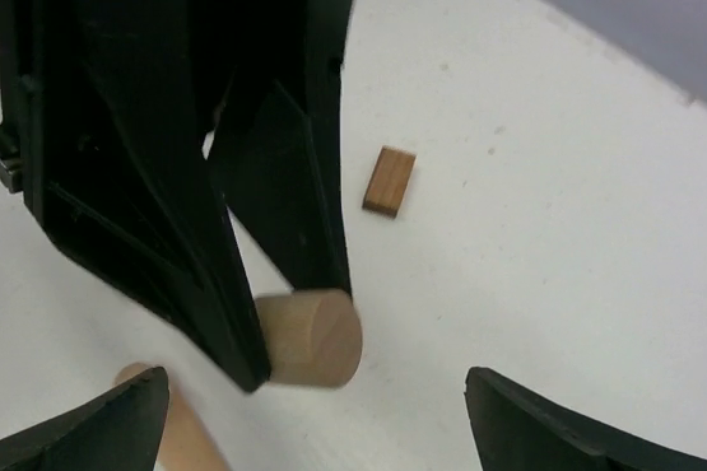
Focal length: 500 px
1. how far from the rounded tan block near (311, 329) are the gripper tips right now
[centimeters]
About 1.3 centimeters.
